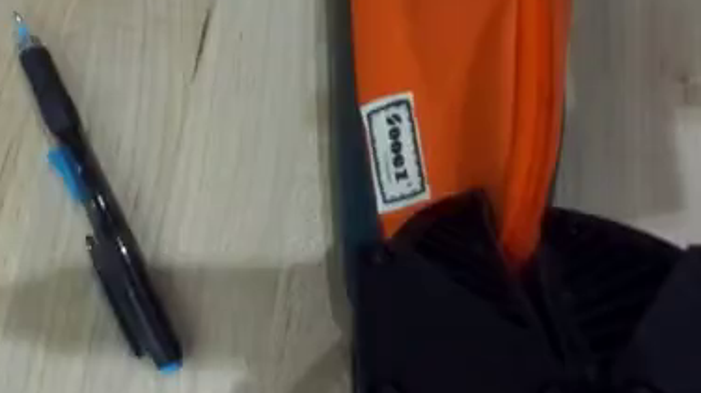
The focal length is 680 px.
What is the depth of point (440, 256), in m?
0.16
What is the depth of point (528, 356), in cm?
13.5
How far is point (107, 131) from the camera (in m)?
0.26
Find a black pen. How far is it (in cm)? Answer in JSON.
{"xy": [116, 256], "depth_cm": 23.7}
